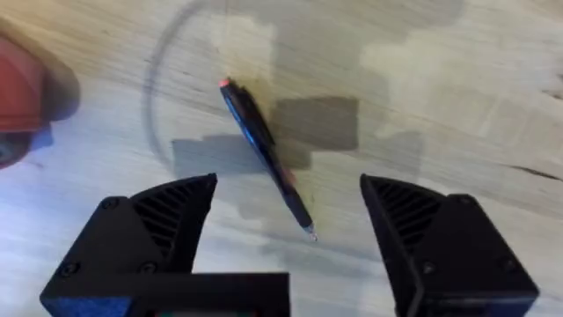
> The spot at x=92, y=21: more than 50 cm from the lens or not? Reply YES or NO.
NO.
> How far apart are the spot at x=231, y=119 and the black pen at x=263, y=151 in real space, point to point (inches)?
About 1.3 in.
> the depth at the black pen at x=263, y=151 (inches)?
About 9.1 in.
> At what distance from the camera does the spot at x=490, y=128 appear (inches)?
About 9.8 in.
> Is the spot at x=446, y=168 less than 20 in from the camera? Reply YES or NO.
YES.
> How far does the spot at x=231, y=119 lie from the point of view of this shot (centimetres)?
About 22.8 cm.
